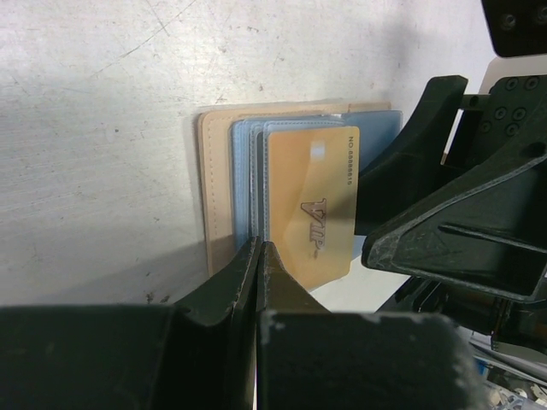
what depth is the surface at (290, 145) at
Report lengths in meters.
The surface at (290, 145) is at a depth of 0.150 m.

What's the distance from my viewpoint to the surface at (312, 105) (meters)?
The camera is separated from the surface at (312, 105) by 0.184 m.

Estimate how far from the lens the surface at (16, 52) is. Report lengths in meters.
The depth of the surface at (16, 52) is 0.089 m.

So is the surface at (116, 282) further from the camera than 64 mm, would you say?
yes

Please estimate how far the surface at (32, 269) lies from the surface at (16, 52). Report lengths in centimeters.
The straight-line distance between the surface at (32, 269) and the surface at (16, 52) is 6.1 cm.

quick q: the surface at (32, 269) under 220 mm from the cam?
yes

